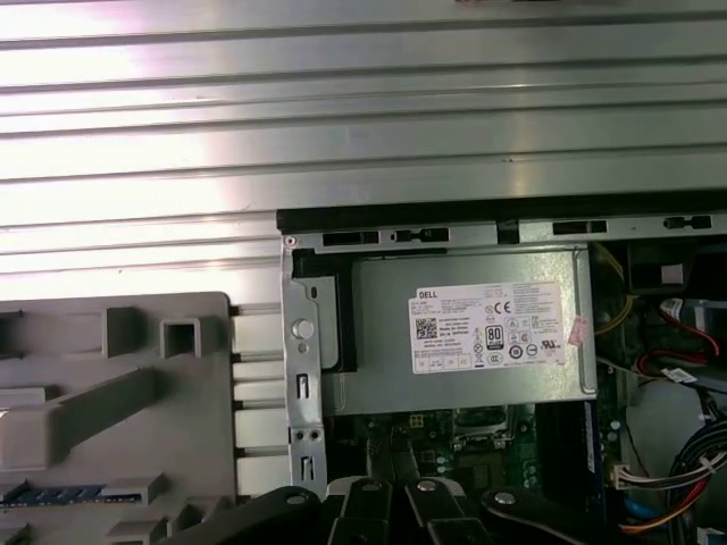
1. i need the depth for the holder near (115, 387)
Approx. 309 mm.
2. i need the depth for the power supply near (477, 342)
Approx. 224 mm.
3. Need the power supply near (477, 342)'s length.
Approx. 112 mm.
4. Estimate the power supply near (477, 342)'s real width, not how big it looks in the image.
Approx. 77 mm.
